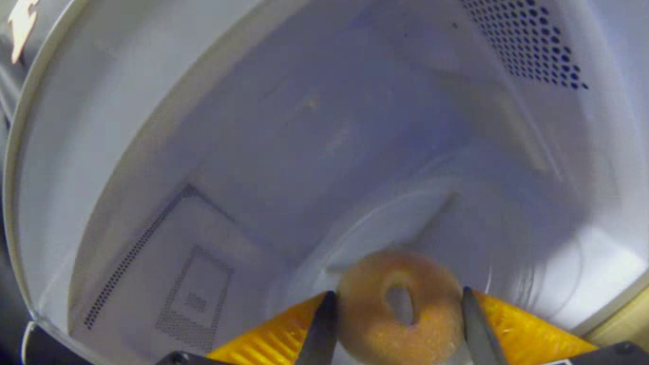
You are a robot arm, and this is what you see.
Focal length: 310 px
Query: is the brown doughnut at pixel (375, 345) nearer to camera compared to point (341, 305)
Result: yes
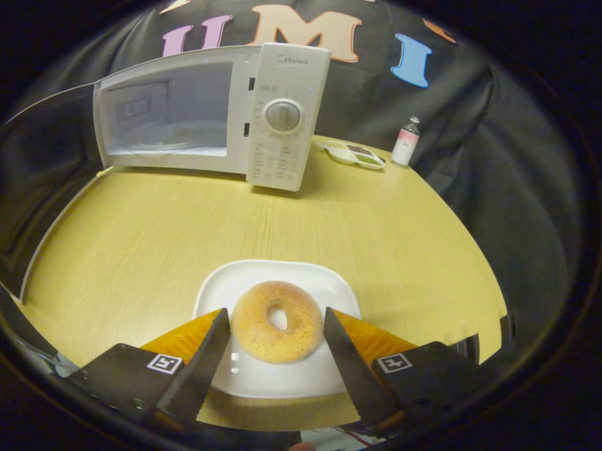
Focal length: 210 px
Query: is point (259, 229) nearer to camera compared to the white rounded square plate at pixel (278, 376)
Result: no
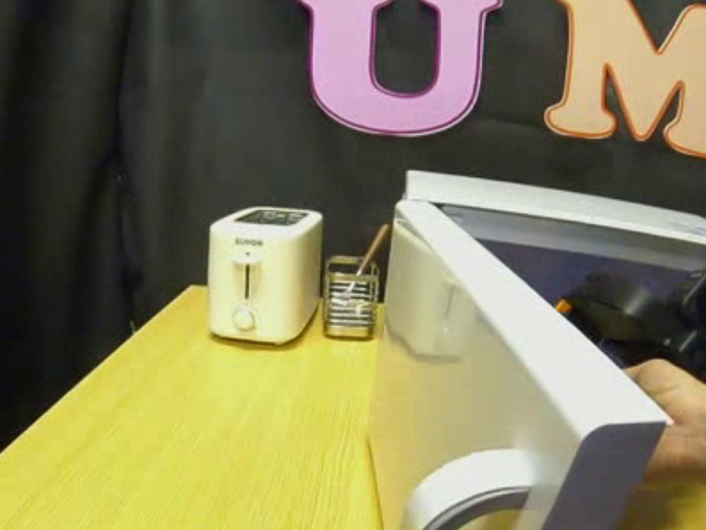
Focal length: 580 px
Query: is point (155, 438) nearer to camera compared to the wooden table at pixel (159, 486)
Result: no
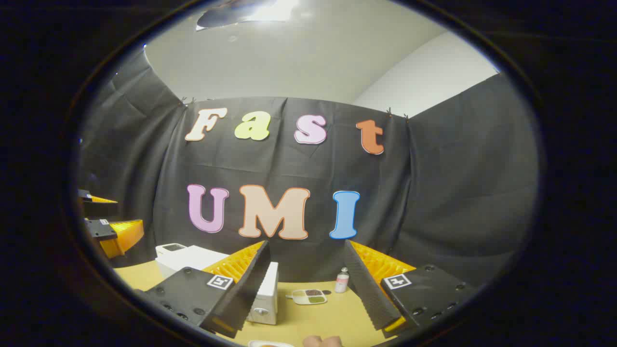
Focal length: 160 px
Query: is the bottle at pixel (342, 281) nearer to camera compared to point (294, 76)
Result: yes
